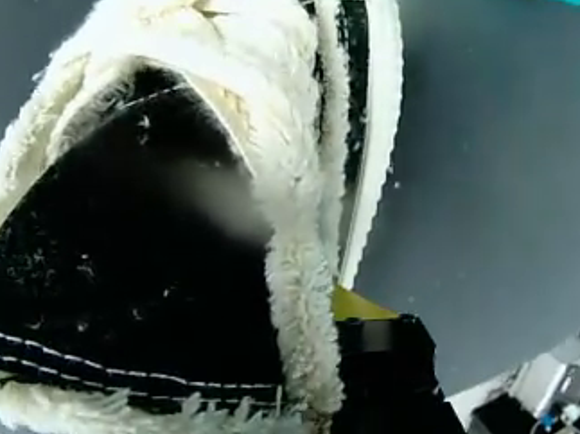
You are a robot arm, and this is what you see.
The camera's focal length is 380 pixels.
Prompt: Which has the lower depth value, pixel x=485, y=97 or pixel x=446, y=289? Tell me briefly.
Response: Closer: pixel x=485, y=97

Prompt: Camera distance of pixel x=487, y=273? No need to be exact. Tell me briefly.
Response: 28 cm or so.

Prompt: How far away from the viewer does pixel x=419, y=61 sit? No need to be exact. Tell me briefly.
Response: About 20 cm from the camera.

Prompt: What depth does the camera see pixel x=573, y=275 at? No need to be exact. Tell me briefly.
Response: Looks like 32 cm.

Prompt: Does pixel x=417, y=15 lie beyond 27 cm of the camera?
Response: No

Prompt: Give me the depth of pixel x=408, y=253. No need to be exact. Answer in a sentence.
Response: It's roughly 25 cm from the lens.

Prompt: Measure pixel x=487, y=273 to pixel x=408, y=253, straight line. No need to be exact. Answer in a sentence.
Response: They're about 9 cm apart.

